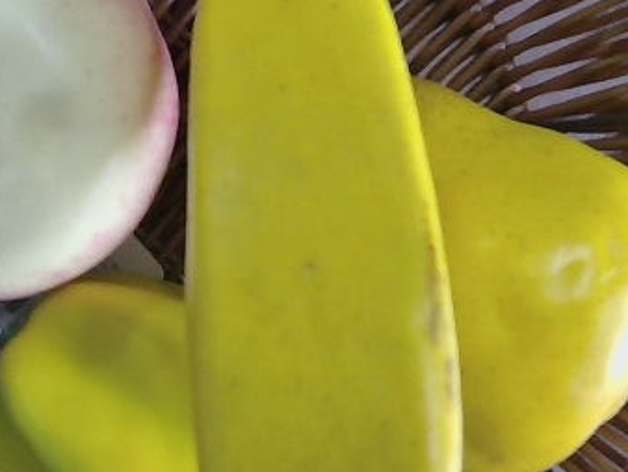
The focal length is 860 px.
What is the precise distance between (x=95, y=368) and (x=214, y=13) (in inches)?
3.03

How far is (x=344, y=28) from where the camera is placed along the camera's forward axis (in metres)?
0.119

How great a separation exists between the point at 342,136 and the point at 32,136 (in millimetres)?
66

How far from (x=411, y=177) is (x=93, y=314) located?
3.47 inches

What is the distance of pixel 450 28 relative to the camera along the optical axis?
0.241m

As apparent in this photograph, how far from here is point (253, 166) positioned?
0.111 metres

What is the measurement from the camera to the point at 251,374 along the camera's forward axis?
103 mm

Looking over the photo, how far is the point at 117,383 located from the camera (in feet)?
0.542

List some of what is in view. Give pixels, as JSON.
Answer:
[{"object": "yellow pear", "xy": [539, 287]}]

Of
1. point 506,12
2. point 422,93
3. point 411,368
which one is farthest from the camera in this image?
point 506,12

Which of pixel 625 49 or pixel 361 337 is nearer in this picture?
pixel 361 337

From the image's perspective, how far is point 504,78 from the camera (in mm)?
244

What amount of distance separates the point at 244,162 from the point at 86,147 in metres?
0.052

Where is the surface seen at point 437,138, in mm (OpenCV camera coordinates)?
(28, -23, 199)

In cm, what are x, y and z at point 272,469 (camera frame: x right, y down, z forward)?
(-0.5, 2.7, 9.9)

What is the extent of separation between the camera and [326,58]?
0.116 m

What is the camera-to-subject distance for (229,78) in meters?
0.119

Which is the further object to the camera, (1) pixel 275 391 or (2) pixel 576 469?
(2) pixel 576 469
